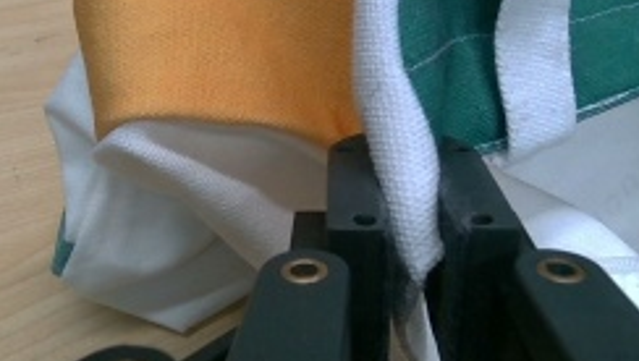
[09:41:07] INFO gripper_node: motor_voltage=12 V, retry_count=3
I'd like the distance from the camera to the spot at (237, 205). Answer: 13.4 cm.
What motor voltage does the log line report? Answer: The log line reports a motor voltage of 12 V.
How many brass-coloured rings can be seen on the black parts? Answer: Two rings
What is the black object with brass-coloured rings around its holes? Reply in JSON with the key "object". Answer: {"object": "gripper"}
the bag @ (216, 32) further than 7.4 cm from cam
Reply YES or NO. Answer: YES.
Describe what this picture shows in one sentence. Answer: A black robotic gripper is pinching a white strap on a white, orange and green fabric item that looks like a bag, lying on a light wooden surface.
